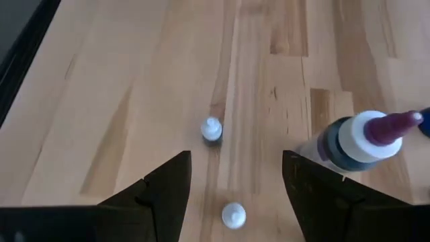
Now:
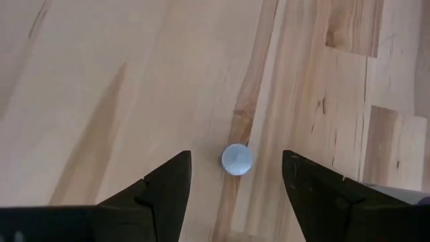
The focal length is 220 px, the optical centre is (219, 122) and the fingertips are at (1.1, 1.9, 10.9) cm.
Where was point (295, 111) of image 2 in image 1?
[255, 100]
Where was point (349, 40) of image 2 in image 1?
[287, 48]
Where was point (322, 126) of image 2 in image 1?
[276, 107]
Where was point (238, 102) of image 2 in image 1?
[213, 99]
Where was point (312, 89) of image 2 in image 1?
[265, 84]
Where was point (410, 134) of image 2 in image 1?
[341, 104]
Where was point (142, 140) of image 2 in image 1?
[148, 133]
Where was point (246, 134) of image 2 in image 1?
[221, 119]
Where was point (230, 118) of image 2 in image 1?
[208, 110]
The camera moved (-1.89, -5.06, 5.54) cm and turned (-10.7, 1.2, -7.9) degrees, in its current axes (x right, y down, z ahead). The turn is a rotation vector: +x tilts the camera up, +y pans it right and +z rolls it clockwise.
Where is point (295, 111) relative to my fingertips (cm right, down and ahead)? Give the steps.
Same point in image 1: (255, 100)
Lens distortion: small
Without the rotation = (255, 100) rotated by (10.7, -1.2, 7.9) degrees = (257, 63)
Parallax in y = 63 − 111 = -48 px
Pixels from centre = 63 − 122 = -59 px
Depth = (focal length × move down − pixels from centre × move ahead) ÷ parallax = (220 × (-5.06) − (-59) × 5.54) ÷ (-48) = (-1113.2 − (-326.86)) ÷ (-48) = -786.34 ÷ (-48) = 16.4 cm
Right of the camera = (x − centre x) × depth ÷ focal length = (295 − 219) × 16.4 ÷ 220 = 5.7 cm
Down from the camera = (y − centre y) × depth ÷ focal length = (111 − 122) × 16.4 ÷ 220 = -0.8 cm
From the fingertips = (right, down, depth) − fingertips = (5.7, -0.8, 16.4) − (1.1, 1.9, 10.9) = (4.6, -2.7, 5.5) cm
Between the fingers? no
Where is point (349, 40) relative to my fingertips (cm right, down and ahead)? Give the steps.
Same point in image 1: (287, 48)
Lens distortion: small
Without the rotation = (287, 48) rotated by (10.7, -1.2, 7.9) degrees = (300, 10)
Parallax in x = 300 − 349 = -49 px
Pixels from centre = 300 − 219 = 81 px
Depth = (focal length × move right − pixels from centre × move ahead) ÷ parallax = (220 × (-1.89) − 81 × 5.54) ÷ (-49) = (-415.8 − 448.74) ÷ (-49) = -864.54 ÷ (-49) = 17.6 cm
Right of the camera ≈ 10.5 cm
Down from the camera ≈ -6.7 cm
From the fingertips = (right, down, depth) − fingertips = (10.5, -6.7, 17.6) − (1.1, 1.9, 10.9) = (9.4, -8.6, 6.7) cm
Between the fingers? no
